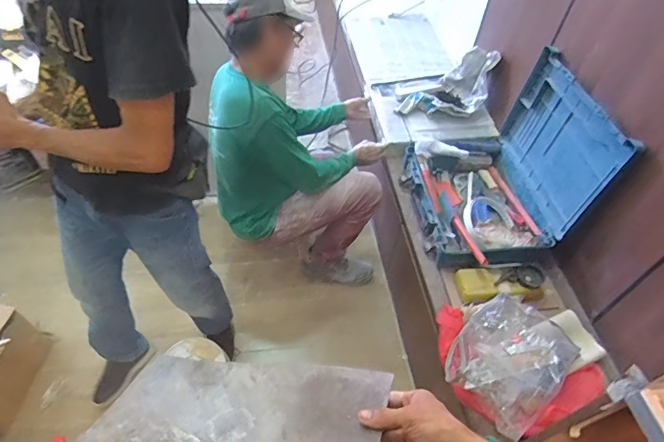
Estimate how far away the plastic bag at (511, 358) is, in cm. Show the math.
Edges: (554, 322), (481, 411)
Actual size ≈ 29.3 cm
Size in the image = √((554 − 481)² + (411 − 322)²) = 115 px
Focal length ≈ 440 px
Depth = focal length × actual size ÷ size in the image = 440 × 29.3 ÷ 115 = 112.1 cm
